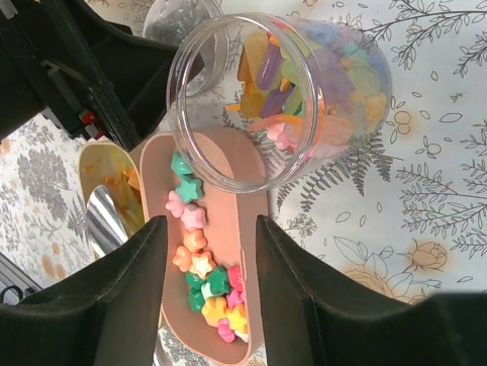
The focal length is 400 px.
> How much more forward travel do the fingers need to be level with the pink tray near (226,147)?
0.108 m.
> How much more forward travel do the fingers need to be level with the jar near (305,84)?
0.046 m.
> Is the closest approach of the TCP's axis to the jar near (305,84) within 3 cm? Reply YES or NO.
NO.
